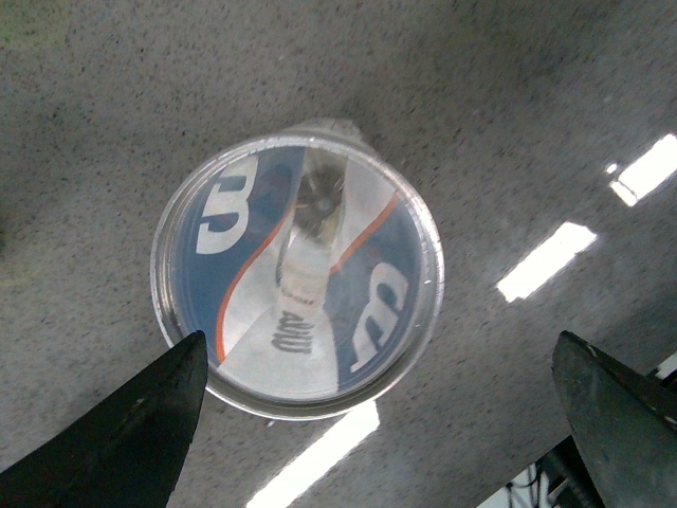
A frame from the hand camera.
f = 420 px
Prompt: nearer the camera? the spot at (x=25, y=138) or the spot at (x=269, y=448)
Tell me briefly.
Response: The spot at (x=25, y=138), I think.

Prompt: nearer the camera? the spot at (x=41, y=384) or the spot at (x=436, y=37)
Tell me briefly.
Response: The spot at (x=436, y=37), I think.

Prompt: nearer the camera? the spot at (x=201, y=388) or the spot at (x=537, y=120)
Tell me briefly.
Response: The spot at (x=201, y=388), I think.

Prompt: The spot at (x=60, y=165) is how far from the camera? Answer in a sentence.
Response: The spot at (x=60, y=165) sits about 12.0 in away.

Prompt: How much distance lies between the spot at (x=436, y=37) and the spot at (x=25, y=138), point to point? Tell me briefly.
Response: Estimated: 11.7 in.

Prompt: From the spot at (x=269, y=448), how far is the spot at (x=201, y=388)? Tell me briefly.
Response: 11.2 in

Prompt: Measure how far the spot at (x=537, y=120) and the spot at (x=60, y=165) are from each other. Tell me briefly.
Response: Approximately 13.5 in.

